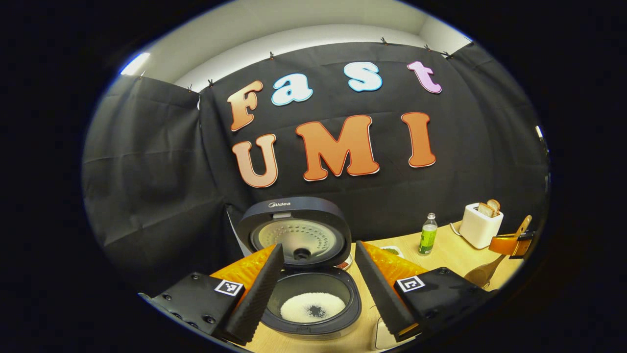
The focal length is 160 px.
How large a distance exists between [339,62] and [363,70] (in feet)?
0.488

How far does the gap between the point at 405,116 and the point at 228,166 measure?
3.513ft

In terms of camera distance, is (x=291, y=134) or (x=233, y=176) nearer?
(x=291, y=134)

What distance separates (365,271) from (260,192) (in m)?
0.840

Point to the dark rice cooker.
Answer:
(343,304)

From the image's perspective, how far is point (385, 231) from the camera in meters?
0.717

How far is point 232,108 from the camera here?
81.1 cm

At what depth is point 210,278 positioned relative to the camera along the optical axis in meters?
0.061

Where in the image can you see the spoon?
(485, 275)

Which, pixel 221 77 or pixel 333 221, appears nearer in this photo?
pixel 333 221

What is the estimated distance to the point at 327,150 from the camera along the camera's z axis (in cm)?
70.3

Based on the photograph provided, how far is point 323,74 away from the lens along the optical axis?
0.653 m

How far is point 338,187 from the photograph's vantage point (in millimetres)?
736

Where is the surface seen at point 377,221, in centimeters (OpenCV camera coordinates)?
(32.7, 24.5, 72.0)

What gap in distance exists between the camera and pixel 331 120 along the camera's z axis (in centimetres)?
67.7

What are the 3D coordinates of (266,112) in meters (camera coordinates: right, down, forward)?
(-0.259, -0.419, 0.766)

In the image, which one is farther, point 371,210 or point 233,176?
point 233,176

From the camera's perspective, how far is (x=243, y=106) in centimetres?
79.1

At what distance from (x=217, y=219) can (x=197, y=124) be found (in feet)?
2.508
